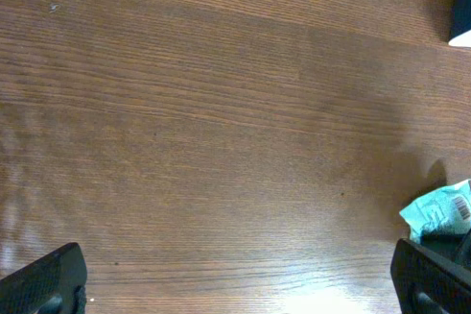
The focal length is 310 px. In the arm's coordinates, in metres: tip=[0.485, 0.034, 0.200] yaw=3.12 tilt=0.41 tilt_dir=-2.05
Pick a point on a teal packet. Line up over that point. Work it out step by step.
Teal packet: at (441, 213)
Going straight down, the gripper lands at: (198, 164)
Gap right in the image ~ 0.257 m
Gap up in the image ~ -0.054 m
Image right, in the arm's axes = (cos(yaw), sin(yaw)) = (cos(3.12), sin(3.12)) = (-1.000, 0.022)
Image up, in the arm's axes = (-sin(yaw), cos(yaw)) = (-0.022, -1.000)
Move = gap right * image right + gap up * image up = 0.257 * (-1.000, 0.022) + (-0.054) * (-0.022, -1.000) = (-0.256, 0.060) m
Target = tip + move = (0.485, 0.034) + (-0.256, 0.060) = (0.229, 0.094) m
Distance to move = sqrt((-0.256)**2 + 0.060**2) = 0.263 m
Lined up before the move (within 0.02 m)? 0.263 >= 0.02, so no
